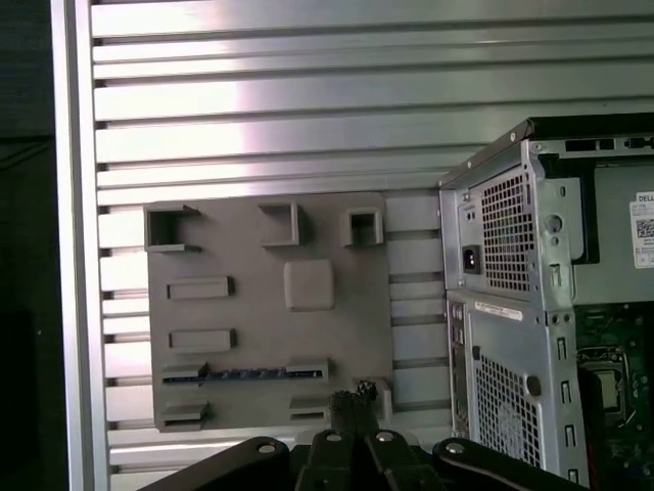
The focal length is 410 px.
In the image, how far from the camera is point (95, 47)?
1.243 feet

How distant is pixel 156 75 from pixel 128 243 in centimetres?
16.1

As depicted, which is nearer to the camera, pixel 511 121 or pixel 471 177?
pixel 471 177

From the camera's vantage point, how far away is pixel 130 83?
1.245 feet

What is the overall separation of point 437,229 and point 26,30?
4.798ft

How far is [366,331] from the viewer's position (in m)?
0.369

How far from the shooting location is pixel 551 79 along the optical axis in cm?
38.6

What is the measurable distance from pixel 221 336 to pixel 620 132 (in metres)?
0.317

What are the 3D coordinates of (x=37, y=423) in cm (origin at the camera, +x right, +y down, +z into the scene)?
(-83.0, 49.8, 115.3)

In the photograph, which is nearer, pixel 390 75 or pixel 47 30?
pixel 390 75

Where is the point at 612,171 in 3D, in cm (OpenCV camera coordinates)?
(16.0, -4.4, 22.4)

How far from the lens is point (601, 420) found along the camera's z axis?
219 mm

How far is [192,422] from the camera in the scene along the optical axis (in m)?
0.344

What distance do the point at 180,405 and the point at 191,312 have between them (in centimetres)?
8.3

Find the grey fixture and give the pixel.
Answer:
(267, 235)

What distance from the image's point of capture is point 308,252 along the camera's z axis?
36.9 centimetres

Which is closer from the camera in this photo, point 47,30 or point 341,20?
point 341,20

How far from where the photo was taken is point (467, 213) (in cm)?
34.6
